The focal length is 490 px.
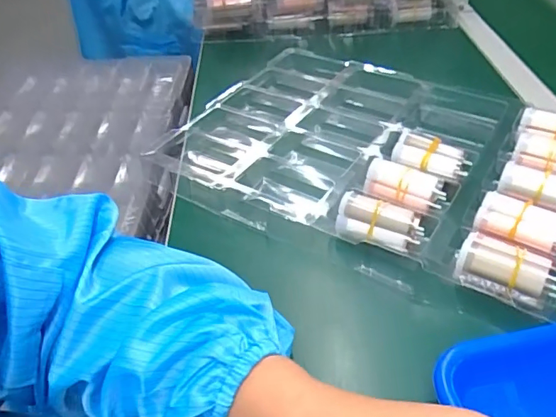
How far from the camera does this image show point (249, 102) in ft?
2.032

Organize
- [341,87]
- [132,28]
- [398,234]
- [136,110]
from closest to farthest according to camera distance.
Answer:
[398,234], [341,87], [136,110], [132,28]

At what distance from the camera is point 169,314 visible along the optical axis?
0.883 ft

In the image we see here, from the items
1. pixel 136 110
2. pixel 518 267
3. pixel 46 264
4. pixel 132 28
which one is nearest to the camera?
pixel 46 264

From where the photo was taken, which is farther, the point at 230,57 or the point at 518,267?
the point at 230,57

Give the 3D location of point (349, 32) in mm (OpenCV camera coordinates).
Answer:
(113, -278, 771)

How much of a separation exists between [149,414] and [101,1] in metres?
1.447

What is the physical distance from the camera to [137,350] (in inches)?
10.26

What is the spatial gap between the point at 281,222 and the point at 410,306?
137mm

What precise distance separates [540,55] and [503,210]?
59.05 inches

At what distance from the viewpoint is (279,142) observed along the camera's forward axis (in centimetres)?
54.3

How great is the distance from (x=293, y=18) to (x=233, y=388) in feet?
2.090

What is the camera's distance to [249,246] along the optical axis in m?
0.448

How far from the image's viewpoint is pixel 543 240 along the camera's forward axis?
0.376 metres

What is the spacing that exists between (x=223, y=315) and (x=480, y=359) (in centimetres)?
16.6

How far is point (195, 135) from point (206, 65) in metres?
0.310

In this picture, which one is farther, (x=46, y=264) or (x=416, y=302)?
(x=416, y=302)

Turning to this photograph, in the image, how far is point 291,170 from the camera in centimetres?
49.0

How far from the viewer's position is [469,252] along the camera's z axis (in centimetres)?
36.1

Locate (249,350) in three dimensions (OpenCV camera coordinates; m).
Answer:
(-0.015, 0.074, 0.255)

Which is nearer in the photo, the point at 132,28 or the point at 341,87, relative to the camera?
the point at 341,87

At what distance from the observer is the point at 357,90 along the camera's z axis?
1.981ft

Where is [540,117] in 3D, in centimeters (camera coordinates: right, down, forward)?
(27.2, -9.5, 50.0)
